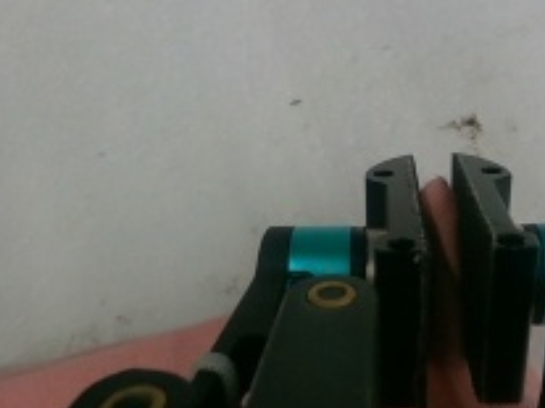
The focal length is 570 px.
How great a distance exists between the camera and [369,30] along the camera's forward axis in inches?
5.91

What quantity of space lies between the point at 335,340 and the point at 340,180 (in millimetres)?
72

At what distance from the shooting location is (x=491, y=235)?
0.080 m

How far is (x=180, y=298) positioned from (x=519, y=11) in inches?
4.48

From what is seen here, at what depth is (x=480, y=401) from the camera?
0.085 metres

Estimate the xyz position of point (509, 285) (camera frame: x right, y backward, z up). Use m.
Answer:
(0.034, -0.079, -0.012)

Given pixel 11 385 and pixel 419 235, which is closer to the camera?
pixel 419 235

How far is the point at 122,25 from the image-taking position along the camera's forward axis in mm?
162

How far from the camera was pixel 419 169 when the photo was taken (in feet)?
0.433

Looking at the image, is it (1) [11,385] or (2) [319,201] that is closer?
(1) [11,385]

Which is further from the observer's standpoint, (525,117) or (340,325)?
(525,117)

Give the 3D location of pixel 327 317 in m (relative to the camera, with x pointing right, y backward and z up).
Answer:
(0.007, -0.070, -0.014)

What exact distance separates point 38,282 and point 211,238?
39 mm

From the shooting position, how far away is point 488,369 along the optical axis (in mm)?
83

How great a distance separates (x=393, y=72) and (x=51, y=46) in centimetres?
9.0

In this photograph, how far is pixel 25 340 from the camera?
0.131m

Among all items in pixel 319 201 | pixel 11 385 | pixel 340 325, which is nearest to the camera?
pixel 340 325

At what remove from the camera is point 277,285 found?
87 mm

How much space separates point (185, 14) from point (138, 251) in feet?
0.219

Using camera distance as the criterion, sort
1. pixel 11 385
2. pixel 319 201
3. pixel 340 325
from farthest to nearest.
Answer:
pixel 319 201
pixel 11 385
pixel 340 325

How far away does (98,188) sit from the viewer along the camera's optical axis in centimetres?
14.3

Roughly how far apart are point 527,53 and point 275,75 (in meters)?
0.066

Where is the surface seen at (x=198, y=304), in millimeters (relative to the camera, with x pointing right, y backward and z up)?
(-15, -128, -22)
